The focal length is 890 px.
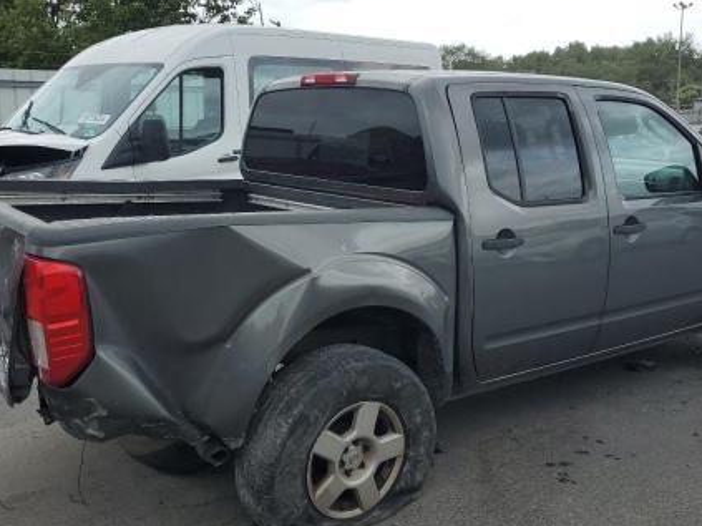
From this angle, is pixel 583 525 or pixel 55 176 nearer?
pixel 583 525

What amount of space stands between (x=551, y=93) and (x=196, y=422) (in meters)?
2.33

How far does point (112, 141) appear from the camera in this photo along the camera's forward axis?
7.73 meters

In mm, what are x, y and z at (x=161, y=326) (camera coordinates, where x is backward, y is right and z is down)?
(-2945, -619, 208)

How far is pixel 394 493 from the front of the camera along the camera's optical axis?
3.55 metres

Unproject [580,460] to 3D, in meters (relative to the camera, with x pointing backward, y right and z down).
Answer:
(-4.04, 1.06, 0.91)

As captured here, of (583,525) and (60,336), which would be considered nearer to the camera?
(60,336)

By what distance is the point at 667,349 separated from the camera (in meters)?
5.90

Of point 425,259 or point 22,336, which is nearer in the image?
point 22,336

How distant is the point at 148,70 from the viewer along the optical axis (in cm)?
822

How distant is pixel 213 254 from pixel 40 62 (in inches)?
1218

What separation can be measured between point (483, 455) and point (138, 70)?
5.57 metres

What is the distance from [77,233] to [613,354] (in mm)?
2889

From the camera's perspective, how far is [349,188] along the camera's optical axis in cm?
414

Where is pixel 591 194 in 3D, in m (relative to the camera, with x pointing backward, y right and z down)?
(-4.24, 1.16, -0.33)

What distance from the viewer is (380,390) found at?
335 centimetres

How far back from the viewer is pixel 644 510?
3522 mm

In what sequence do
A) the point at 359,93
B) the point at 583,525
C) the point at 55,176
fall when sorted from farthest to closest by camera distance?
1. the point at 55,176
2. the point at 359,93
3. the point at 583,525

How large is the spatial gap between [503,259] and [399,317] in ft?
1.94

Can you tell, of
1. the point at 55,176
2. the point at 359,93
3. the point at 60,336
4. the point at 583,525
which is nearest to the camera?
the point at 60,336

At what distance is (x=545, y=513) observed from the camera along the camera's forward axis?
3.52 meters

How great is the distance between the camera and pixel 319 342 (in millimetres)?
3512

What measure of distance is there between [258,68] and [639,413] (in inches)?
211
